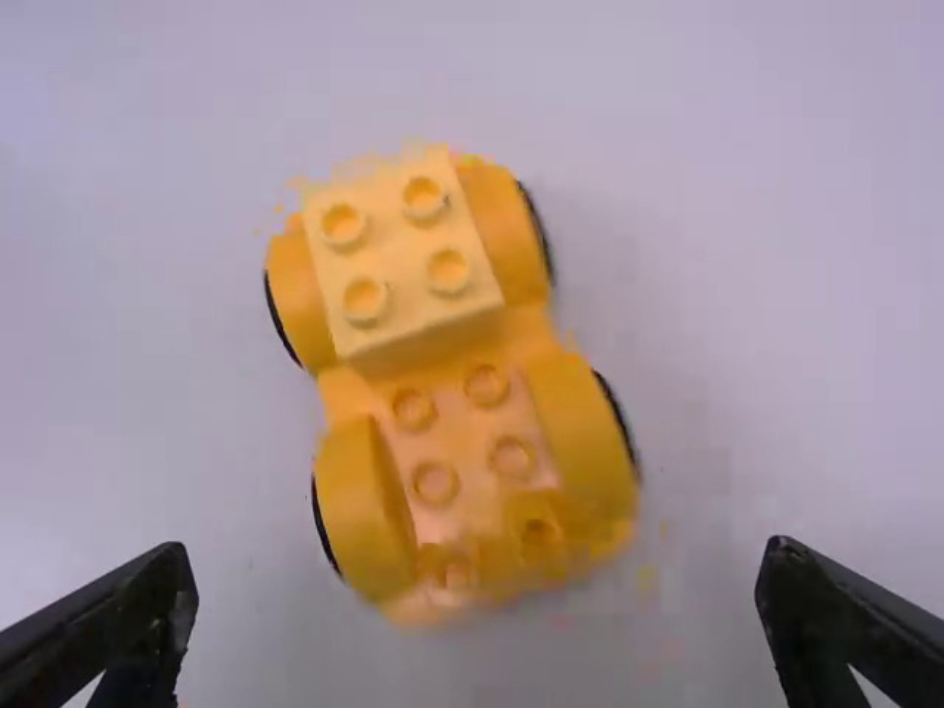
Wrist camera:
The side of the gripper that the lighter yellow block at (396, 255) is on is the left.
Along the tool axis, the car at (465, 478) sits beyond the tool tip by 2.0 cm.
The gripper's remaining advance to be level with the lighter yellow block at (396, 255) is 3.4 cm.
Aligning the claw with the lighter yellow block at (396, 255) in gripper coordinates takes 1.5 cm left and 4.4 cm up.
